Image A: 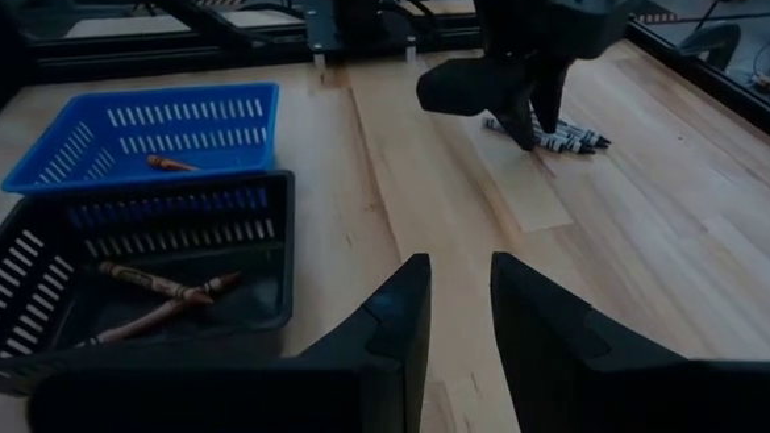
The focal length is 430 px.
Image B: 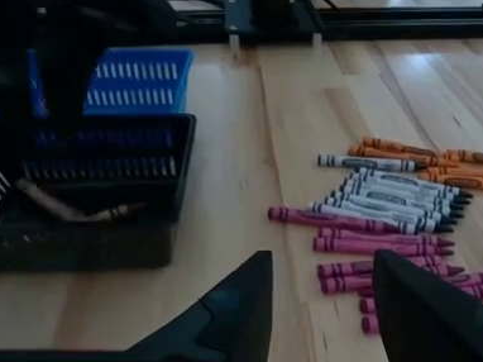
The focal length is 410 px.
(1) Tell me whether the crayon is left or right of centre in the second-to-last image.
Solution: left
